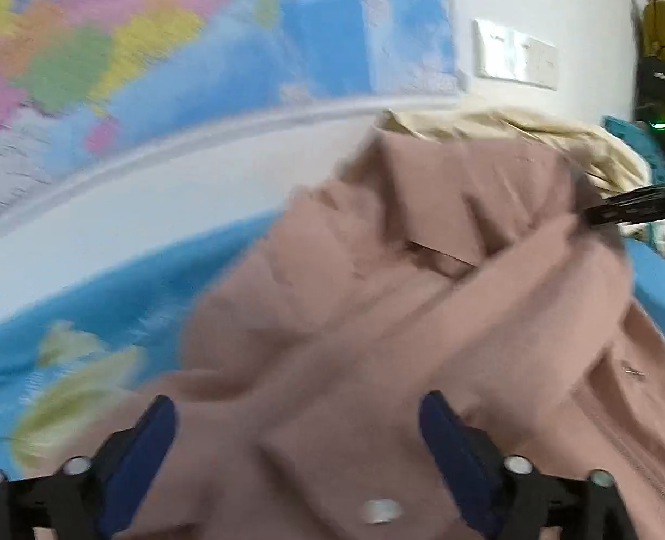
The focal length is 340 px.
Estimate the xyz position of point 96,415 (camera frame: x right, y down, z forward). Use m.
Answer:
(-0.184, 0.111, 0.197)

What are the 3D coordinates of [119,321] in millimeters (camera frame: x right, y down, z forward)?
(-223, 51, 299)

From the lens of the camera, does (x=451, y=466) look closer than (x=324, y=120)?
Yes

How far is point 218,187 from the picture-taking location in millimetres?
327

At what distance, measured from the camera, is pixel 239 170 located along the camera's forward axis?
1.076 ft

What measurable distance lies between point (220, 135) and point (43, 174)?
0.608 ft

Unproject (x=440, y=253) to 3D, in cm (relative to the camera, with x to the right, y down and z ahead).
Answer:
(10.1, -1.6, 30.4)

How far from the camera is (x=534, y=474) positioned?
0.062 m

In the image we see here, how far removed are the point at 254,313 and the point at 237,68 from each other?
232 mm

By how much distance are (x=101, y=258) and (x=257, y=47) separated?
26.9cm

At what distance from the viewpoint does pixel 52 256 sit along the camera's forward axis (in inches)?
10.41

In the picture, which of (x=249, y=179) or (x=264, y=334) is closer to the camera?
(x=264, y=334)

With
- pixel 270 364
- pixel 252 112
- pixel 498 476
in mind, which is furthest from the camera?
pixel 252 112

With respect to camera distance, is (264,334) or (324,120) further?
(324,120)

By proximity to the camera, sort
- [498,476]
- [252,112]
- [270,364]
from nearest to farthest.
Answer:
[498,476], [270,364], [252,112]

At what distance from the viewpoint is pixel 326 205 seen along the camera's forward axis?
330 millimetres

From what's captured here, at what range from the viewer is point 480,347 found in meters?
0.219

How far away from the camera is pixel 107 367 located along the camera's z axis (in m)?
0.238

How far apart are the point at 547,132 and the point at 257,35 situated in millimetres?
343

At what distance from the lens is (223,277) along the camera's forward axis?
247mm

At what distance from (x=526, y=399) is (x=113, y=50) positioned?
16.71 inches

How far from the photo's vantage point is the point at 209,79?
265mm

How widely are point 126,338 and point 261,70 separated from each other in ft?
0.968
